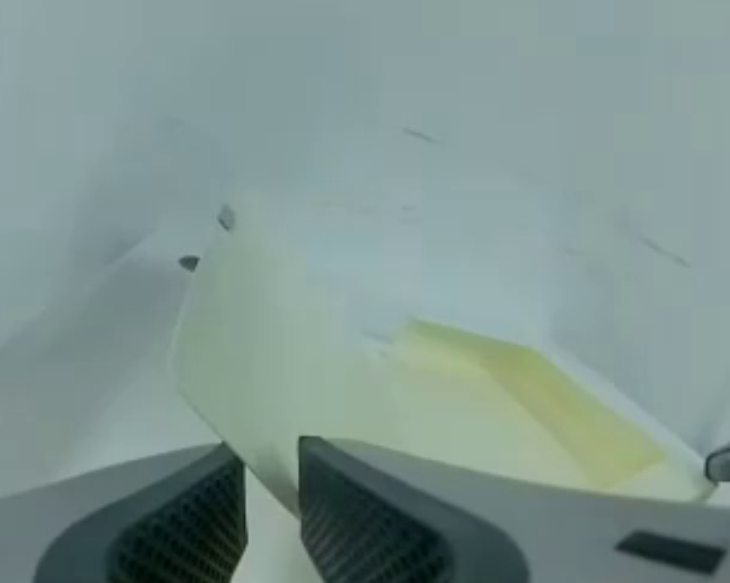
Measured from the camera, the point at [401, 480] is 87 mm away.
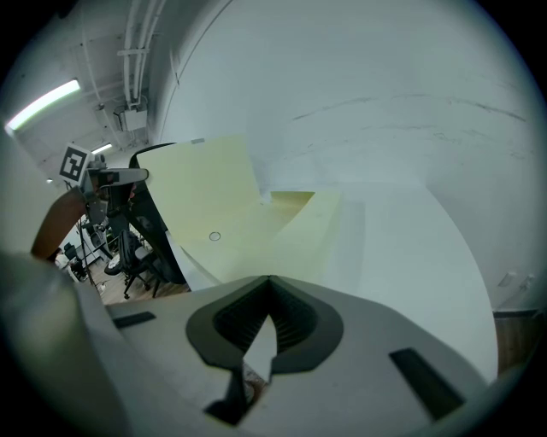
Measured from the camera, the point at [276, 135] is 593 mm away.
